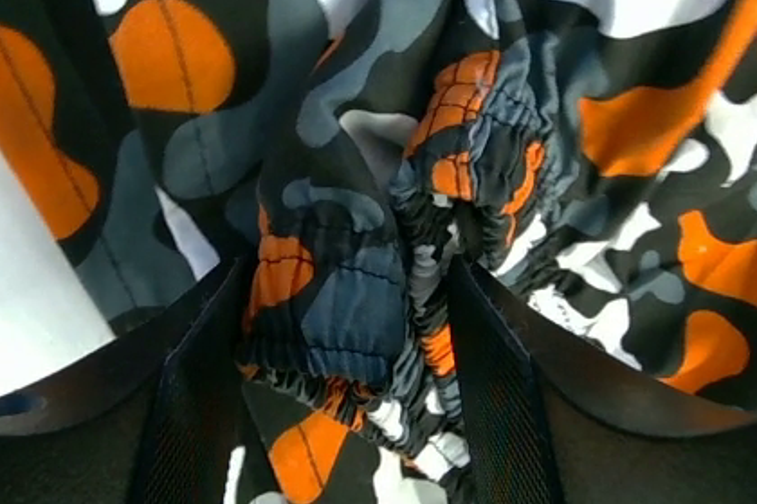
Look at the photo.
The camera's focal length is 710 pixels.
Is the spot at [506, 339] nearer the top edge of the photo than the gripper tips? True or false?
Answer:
false
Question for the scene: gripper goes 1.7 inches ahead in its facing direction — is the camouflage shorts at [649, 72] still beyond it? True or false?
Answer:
false
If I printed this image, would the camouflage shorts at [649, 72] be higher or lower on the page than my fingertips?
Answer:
higher
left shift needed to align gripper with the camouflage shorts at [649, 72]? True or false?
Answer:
false
